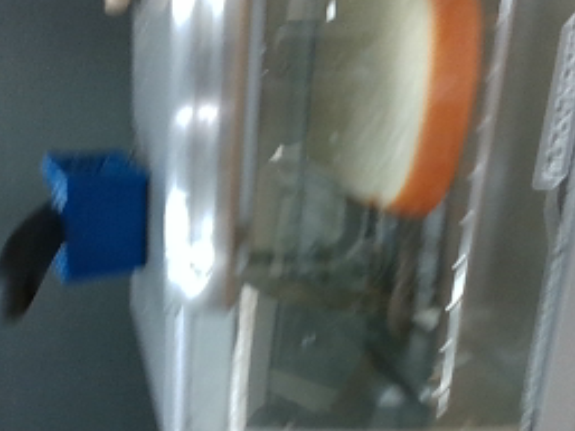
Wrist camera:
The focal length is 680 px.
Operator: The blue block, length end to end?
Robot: 6.3 cm or so.
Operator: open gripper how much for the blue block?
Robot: That'd be about 3.8 cm.
